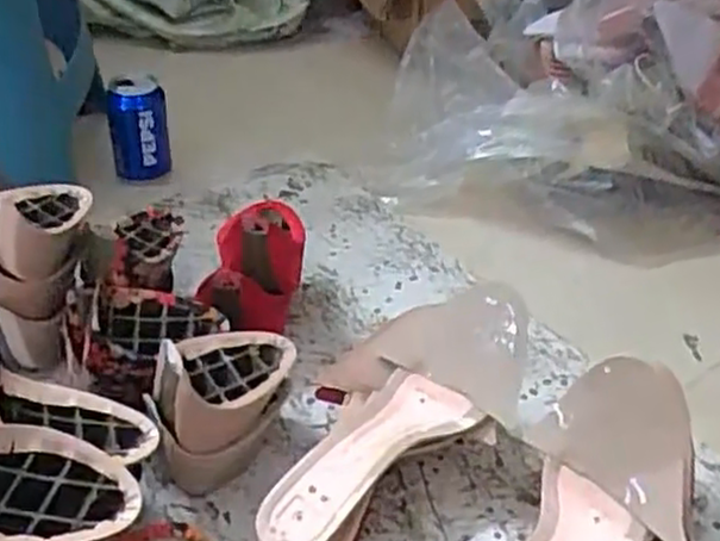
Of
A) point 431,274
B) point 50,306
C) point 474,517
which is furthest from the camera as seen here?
point 431,274

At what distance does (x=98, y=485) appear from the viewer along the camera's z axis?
20.59 inches

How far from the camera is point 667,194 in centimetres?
93.1

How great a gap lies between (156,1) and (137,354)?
0.768m

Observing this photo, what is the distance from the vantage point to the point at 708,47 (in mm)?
941

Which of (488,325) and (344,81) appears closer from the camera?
(488,325)

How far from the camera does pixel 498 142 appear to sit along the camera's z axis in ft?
3.055

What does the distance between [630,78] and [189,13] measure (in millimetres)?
657

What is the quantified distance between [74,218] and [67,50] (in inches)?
17.08

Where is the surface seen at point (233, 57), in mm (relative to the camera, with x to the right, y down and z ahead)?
(-188, -317, 1258)

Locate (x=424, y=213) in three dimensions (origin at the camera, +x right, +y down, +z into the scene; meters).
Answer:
(0.074, -0.065, 0.971)

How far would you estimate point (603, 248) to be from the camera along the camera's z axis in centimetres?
92.4

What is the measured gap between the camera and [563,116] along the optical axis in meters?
0.924

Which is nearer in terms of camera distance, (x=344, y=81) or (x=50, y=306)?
(x=50, y=306)

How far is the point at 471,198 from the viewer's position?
3.143 ft

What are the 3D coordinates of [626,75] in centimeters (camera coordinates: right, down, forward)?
(29.9, -21.9, 94.9)

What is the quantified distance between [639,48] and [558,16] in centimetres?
11.0

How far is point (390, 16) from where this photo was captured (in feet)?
4.149

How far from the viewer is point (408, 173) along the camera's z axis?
3.207 feet

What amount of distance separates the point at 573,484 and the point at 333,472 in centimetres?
16.6

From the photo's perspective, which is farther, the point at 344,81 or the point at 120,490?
the point at 344,81

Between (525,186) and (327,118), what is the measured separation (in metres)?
0.478

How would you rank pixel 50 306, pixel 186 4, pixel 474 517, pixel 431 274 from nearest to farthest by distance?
pixel 474 517 < pixel 50 306 < pixel 431 274 < pixel 186 4
